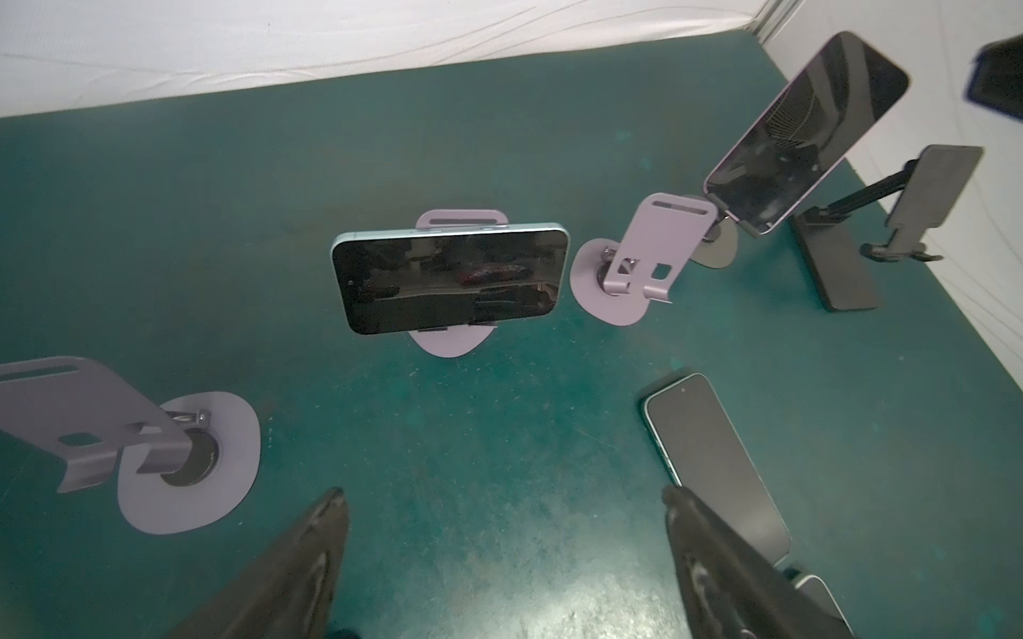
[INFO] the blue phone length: 14.5 cm.
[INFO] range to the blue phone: 23.6 cm.
